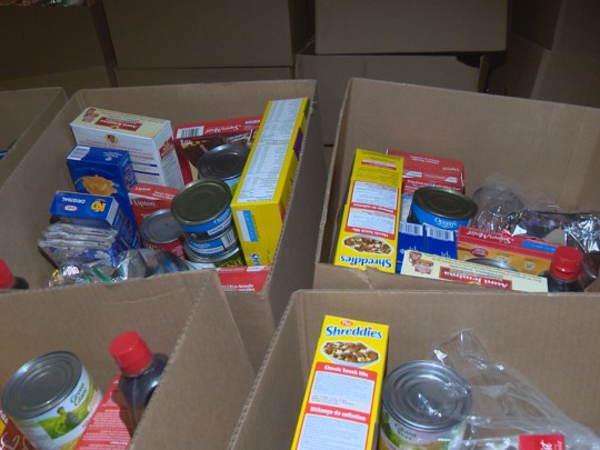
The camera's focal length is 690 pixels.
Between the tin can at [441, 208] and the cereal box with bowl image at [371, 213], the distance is 13.0 cm.
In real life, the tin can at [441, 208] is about 9.2 cm long.
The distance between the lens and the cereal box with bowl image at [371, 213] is 87.4 cm.
